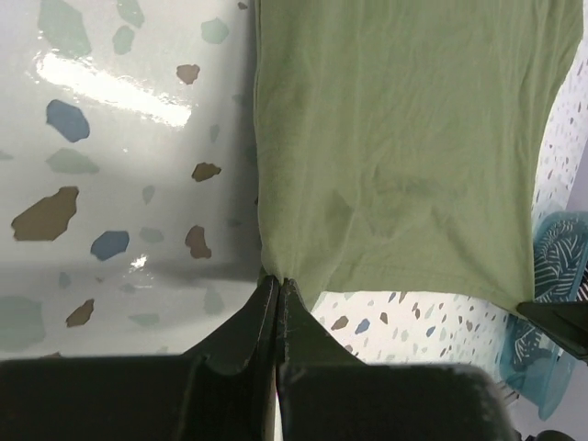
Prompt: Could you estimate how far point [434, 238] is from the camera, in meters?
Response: 0.332 meters

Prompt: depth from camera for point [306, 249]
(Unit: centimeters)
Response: 21.9 centimeters

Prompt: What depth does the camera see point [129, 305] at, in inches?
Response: 6.4 inches

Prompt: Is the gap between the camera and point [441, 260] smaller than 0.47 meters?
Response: yes

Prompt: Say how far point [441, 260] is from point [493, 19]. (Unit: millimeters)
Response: 230 millimeters

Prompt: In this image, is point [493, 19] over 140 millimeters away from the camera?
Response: yes

